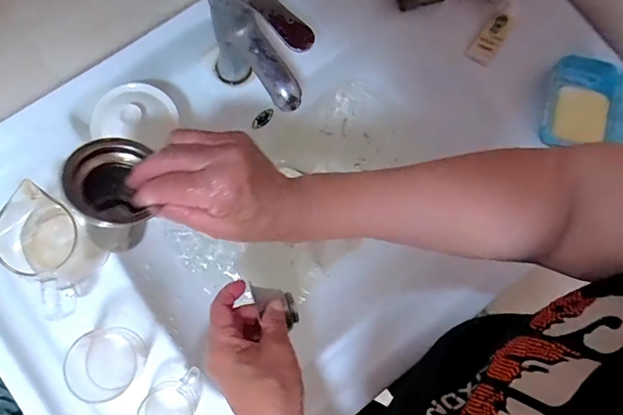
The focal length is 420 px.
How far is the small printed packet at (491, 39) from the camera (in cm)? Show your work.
Endpoints: (506, 13), (475, 62)
Actual span ≈ 7.4 cm
Span in the image = √((506 − 475)² + (62 − 13)²) = 58 px
Depth = focal length × actual span / span in the image = 420 × 7.4 / 58 = 53.6 cm
